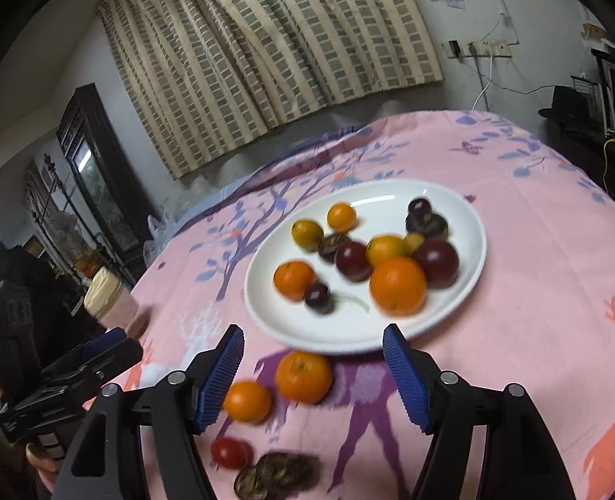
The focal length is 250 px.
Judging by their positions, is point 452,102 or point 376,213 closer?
point 376,213

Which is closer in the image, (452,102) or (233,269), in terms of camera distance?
(233,269)

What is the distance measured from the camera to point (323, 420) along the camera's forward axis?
0.504ft

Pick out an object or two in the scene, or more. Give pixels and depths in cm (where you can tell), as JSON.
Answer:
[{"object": "red tomato", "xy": [231, 453], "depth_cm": 13.3}, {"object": "white plate", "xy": [447, 199], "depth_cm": 25.0}, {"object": "dark cabinet", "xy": [98, 170]}]

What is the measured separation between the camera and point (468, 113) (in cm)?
46.4

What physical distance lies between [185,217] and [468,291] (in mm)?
712

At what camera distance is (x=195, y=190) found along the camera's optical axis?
135.5 centimetres

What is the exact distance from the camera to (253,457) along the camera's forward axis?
0.143m

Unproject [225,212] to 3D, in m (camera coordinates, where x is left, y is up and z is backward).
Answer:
(0.200, 0.093, -0.587)

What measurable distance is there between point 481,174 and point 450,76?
835mm

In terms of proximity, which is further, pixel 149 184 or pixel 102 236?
pixel 102 236

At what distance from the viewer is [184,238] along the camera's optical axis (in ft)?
1.937

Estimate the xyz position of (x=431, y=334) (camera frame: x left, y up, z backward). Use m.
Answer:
(-0.097, -0.065, -0.170)

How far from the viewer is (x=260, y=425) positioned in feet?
0.547

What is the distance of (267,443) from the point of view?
0.151 meters

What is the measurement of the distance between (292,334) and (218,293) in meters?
0.178

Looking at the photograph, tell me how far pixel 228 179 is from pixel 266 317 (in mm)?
1228

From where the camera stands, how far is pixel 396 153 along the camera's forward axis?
0.480 m
